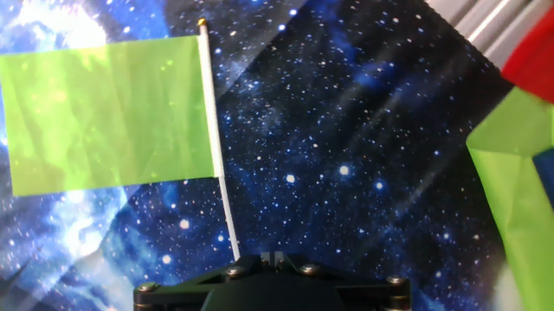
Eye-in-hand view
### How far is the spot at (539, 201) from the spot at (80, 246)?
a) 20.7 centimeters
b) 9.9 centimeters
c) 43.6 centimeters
c

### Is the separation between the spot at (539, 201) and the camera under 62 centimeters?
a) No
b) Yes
b

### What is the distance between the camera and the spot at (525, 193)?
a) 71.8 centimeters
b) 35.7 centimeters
b

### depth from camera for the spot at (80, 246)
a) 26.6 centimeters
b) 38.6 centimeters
b

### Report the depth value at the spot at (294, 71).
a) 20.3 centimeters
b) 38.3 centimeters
b

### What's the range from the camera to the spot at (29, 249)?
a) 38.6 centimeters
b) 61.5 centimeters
a

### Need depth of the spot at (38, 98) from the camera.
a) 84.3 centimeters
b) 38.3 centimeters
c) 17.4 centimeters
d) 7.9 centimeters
b

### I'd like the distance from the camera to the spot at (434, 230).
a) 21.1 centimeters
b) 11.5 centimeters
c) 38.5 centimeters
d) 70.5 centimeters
c

